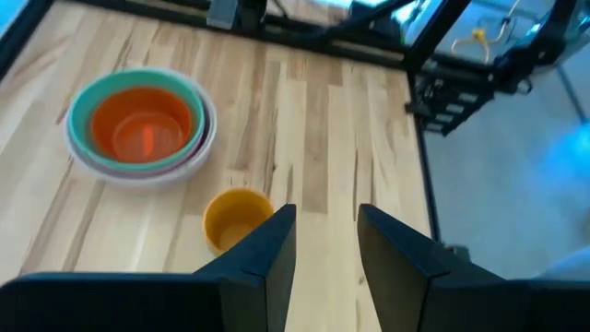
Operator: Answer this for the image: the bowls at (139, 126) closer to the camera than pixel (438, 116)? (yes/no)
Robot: Yes
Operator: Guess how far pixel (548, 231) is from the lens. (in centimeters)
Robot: 176.9
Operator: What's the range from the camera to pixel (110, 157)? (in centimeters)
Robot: 35.9
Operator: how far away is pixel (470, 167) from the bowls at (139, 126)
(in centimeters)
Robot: 192.2
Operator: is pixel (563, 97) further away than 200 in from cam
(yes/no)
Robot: No
